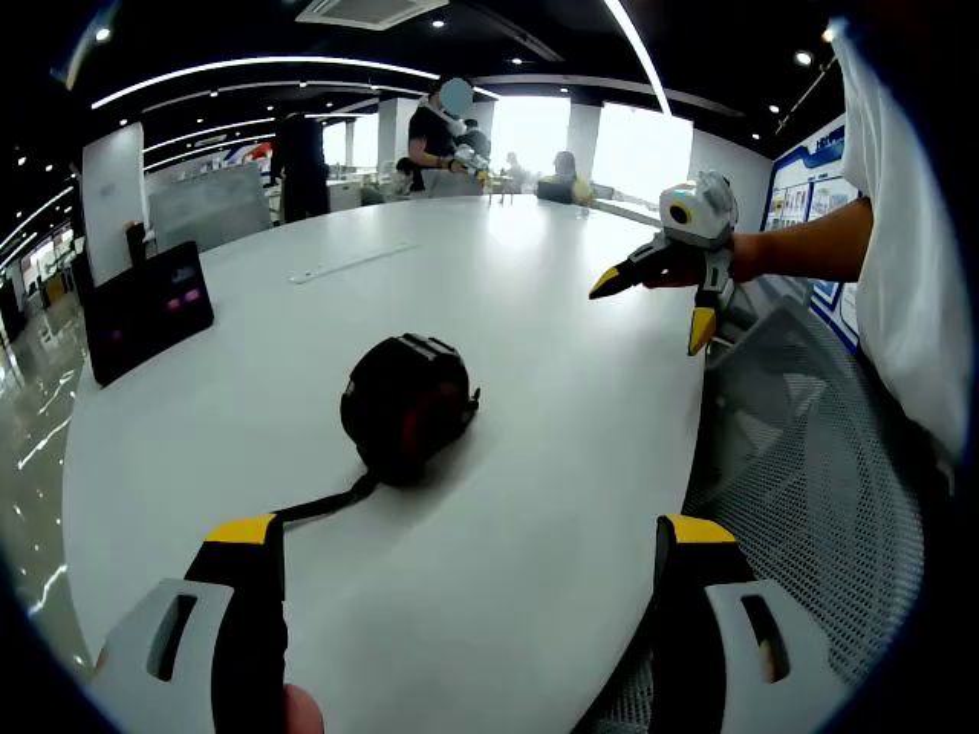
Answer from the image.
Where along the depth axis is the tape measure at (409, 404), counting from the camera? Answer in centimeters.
17.0 centimeters
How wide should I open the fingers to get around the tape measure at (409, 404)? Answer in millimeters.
86 millimeters
